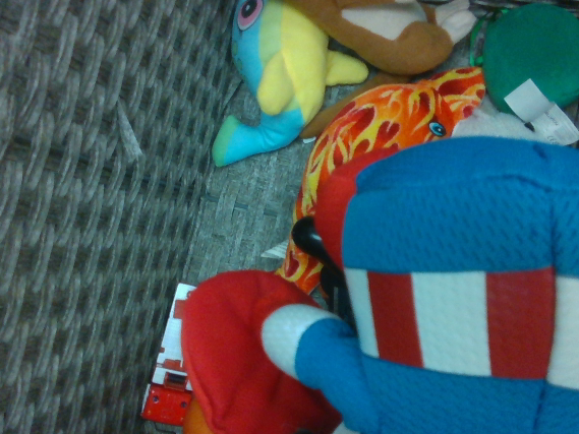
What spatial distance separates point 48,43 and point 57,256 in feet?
0.462

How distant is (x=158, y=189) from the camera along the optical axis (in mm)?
544

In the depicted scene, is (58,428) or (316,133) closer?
(58,428)

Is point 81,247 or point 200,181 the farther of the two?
point 200,181

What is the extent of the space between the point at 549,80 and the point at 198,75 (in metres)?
0.311

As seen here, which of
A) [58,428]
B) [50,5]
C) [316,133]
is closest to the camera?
[50,5]

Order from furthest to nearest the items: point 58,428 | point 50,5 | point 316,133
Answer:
point 316,133 → point 58,428 → point 50,5

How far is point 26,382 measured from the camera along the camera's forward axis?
0.419m

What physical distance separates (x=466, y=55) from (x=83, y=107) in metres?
0.365

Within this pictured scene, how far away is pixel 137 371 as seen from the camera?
1.940ft

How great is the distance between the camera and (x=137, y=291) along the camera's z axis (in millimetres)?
551

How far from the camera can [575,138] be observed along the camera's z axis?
547mm

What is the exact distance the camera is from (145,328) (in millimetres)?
584

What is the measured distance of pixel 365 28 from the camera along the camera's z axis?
21.41 inches

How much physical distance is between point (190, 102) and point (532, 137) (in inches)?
12.06

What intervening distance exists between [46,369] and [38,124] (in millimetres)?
179

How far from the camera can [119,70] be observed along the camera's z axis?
439 millimetres

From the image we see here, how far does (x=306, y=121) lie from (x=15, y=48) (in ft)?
1.043

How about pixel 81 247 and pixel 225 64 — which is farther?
pixel 225 64

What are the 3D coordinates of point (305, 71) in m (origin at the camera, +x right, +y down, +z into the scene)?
(0.015, -0.137, 0.583)

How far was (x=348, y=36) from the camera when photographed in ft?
1.815

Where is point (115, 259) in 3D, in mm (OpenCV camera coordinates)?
(-140, 35, 497)

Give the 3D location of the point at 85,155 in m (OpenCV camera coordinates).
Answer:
(-0.139, -0.042, 0.422)
